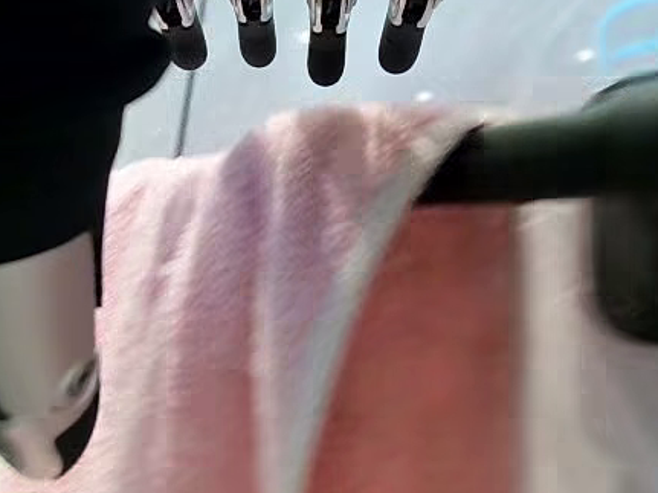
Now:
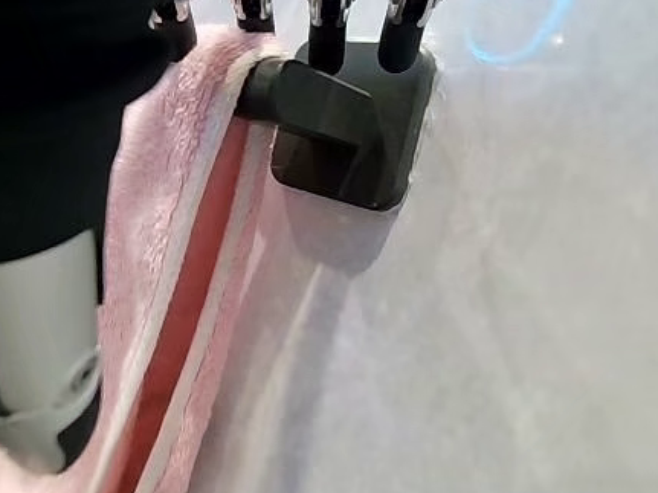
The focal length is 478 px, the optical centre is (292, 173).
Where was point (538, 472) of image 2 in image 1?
out of view
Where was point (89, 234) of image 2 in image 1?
on the gripper
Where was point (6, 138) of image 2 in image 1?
on the gripper
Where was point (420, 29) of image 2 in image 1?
on the gripper
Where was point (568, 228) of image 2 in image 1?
out of view
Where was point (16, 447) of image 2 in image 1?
on the gripper
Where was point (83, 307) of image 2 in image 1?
on the gripper
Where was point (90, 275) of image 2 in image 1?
on the gripper
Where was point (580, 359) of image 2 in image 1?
out of view
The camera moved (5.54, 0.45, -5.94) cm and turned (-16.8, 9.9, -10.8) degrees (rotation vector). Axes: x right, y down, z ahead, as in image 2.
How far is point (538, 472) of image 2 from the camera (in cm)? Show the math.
Match in image 1: out of view, so can't triangulate
Depth by eye ≈ 15.5 cm
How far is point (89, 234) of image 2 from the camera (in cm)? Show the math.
Match in image 1: it moves with the camera, so can't triangulate
Depth by eye ≈ 6.8 cm
